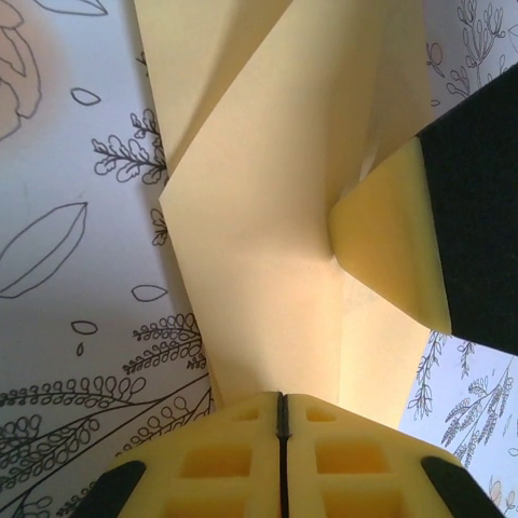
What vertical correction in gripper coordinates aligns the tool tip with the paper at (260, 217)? Up by 4 cm
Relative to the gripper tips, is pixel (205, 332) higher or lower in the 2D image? Higher
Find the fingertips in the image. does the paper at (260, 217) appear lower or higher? Higher
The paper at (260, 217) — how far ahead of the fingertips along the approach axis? Approx. 2 cm
